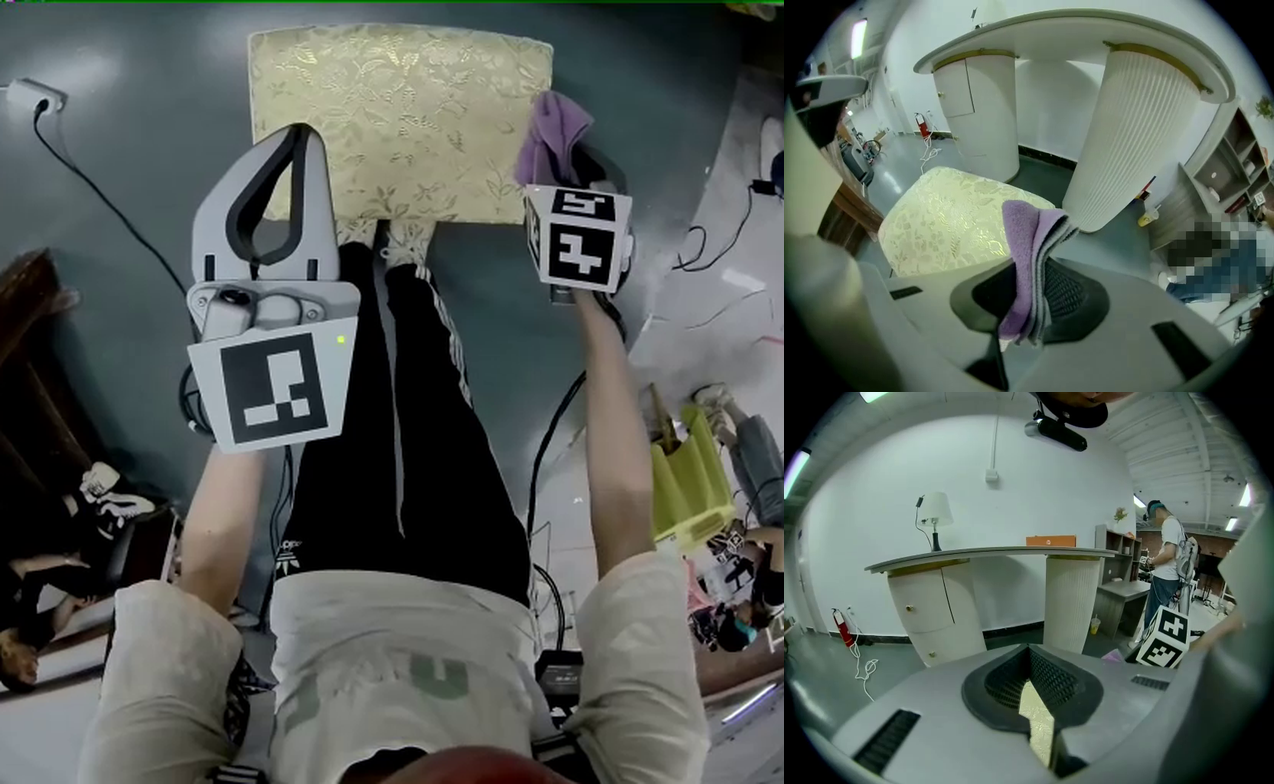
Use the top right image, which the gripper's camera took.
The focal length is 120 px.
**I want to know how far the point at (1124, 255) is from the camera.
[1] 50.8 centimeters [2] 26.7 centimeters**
1

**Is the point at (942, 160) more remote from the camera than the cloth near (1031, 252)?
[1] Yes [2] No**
1

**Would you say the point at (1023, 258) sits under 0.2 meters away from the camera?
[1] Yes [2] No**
1

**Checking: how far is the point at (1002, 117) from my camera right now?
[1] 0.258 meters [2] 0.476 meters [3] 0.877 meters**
2

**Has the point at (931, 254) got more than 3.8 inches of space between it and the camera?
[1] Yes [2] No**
1

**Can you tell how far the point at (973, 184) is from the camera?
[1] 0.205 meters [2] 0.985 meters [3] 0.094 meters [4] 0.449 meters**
1

